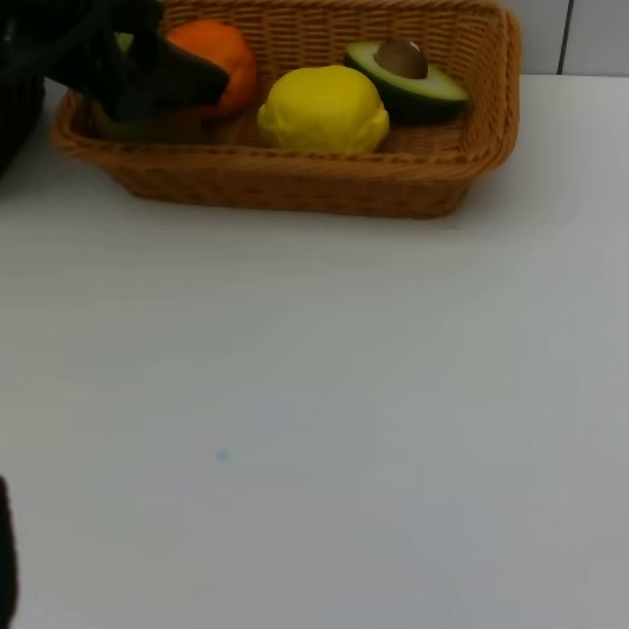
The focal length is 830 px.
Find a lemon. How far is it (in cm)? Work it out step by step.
Position in the image: (327, 108)
Opposite edges: (261, 108), (384, 108)
Size in pixels = 384 - 261 = 123 px
Real size ≈ 8.1 cm
Distance = focal length × real size / size in pixels = 830 × 8.1 / 123 = 54.7 cm
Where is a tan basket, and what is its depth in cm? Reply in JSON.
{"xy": [420, 175], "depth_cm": 48.7}
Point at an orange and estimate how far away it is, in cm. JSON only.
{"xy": [219, 43], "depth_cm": 58.5}
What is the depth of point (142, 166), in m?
0.519
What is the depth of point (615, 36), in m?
0.631
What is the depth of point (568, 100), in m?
0.636
